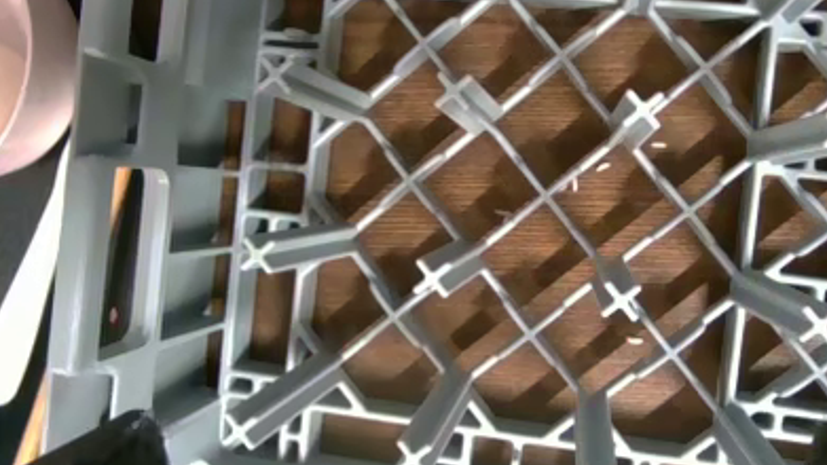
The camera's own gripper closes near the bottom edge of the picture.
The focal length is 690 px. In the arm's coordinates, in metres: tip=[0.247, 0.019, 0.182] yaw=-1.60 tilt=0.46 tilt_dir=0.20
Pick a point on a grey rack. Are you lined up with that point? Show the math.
Grey rack: pixel (517, 244)
Spot straight below the gripper: (543, 292)
Offset right in the image ~ -0.012 m
Offset up in the image ~ 0.020 m
Image right, in the arm's axes = (cos(yaw), sin(yaw)) = (cos(-1.60), sin(-1.60)) = (-0.029, -1.000)
Image up, in the arm's axes = (-sin(yaw), cos(yaw)) = (1.000, -0.029)
Move = offset right * image right + offset up * image up = -0.012 * (-0.029, -1.000) + 0.020 * (1.000, -0.029) = (0.020, 0.011) m
Goal = tip + move = (0.247, 0.019) + (0.020, 0.011) = (0.267, 0.030) m
Length of the move = sqrt(0.020**2 + 0.011**2) = 0.023 m
Lined up (within 0.02 m)? 0.023 >= 0.02, so no
